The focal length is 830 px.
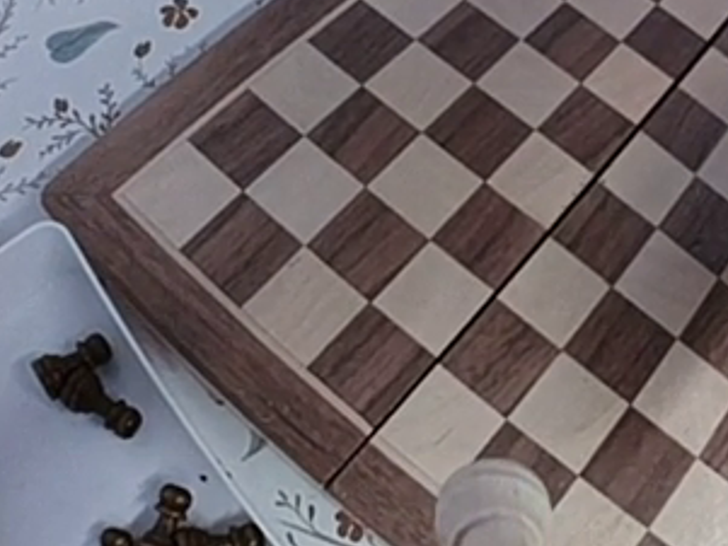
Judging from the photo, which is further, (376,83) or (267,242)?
(376,83)

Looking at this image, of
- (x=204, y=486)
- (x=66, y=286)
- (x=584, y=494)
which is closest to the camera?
(x=584, y=494)

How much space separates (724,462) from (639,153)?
120 millimetres

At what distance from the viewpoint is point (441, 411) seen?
259 mm

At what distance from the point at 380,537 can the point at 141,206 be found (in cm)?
13.6

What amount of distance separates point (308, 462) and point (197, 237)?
0.274 ft

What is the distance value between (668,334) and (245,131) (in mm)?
166

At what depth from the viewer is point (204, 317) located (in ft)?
0.875

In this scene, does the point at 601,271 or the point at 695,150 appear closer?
the point at 601,271

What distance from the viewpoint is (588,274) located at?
278mm

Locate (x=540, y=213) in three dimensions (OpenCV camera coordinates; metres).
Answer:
(0.062, -0.021, 0.286)

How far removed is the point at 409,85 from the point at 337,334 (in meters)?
0.100

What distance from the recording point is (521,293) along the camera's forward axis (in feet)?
0.900

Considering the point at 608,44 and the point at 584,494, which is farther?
the point at 608,44

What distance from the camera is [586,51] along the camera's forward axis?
0.314 meters

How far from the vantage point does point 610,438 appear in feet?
0.845

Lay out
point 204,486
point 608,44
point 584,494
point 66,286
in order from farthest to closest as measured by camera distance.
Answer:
point 608,44 > point 66,286 > point 204,486 > point 584,494

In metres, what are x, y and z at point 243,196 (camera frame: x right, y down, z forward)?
(-0.042, -0.026, 0.284)

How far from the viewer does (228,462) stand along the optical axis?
0.905 feet

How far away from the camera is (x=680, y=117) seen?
0.304 metres

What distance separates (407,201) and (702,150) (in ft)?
0.391

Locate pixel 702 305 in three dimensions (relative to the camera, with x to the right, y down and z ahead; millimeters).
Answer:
(120, 13, 276)

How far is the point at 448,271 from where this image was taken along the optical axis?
27.6 cm
